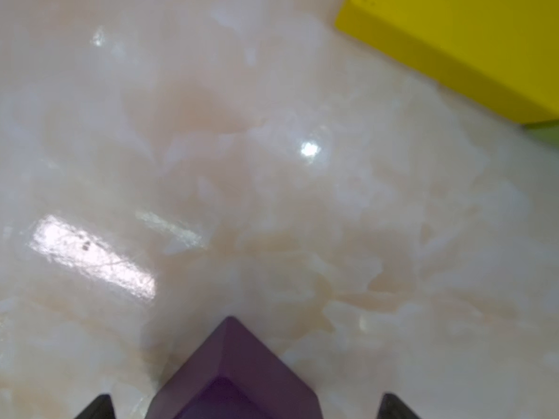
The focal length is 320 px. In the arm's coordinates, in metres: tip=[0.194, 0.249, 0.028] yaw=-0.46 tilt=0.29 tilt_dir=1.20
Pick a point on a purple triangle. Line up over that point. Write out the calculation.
Purple triangle: pixel (228, 407)
Spot straight below the gripper: (247, 417)
Offset right in the image ≈ -0.004 m
Offset up in the image ≈ 0.011 m
Image right, in the arm's axes = (cos(yaw), sin(yaw)) = (cos(-0.46), sin(-0.46)) = (0.896, -0.444)
Image up, in the arm's axes = (-sin(yaw), cos(yaw)) = (0.444, 0.896)
Move = offset right × image right + offset up × image up = -0.004 × (0.896, -0.444) + 0.011 × (0.444, 0.896) = (0.001, 0.012) m
New position = tip + move = (0.194, 0.249) + (0.001, 0.012) = (0.195, 0.261) m
Length of the move = √(0.001² + 0.012²) = 0.012 m
Lined up to begin with (within 0.02 m)? 0.012 < 0.02, so yes
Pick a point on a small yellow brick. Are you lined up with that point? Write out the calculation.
Small yellow brick: pixel (491, 34)
Spot straight below the gripper: (247, 417)
Offset right in the image ≈ 0.058 m
Offset up in the image ≈ 0.098 m
Image right, in the arm's axes = (cos(yaw), sin(yaw)) = (cos(-0.46), sin(-0.46)) = (0.896, -0.444)
Image up, in the arm's axes = (-sin(yaw), cos(yaw)) = (0.444, 0.896)
Move = offset right × image right + offset up × image up = 0.058 × (0.896, -0.444) + 0.098 × (0.444, 0.896) = (0.095, 0.062) m
New position = tip + move = (0.194, 0.249) + (0.095, 0.062) = (0.289, 0.311) m
Length of the move = √(0.095² + 0.062²) = 0.113 m
Lined up (within 0.02 m)? 0.113 ≥ 0.02, so no
